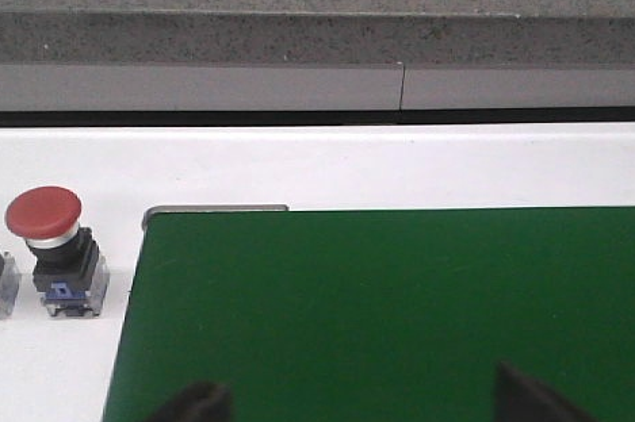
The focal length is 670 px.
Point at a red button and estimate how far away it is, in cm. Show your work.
Location: (42, 213)
Edges: (6, 213), (80, 213)
Apparent size = 80 - 6 = 74 px
True size: about 3.7 cm
Distance = focal length * true size / apparent size = 670 * 3.7 / 74 = 33.5 cm
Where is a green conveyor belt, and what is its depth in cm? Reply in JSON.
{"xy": [355, 330], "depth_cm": 32.0}
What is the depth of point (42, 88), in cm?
50.1
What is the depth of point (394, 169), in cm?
50.2
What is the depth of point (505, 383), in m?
0.11
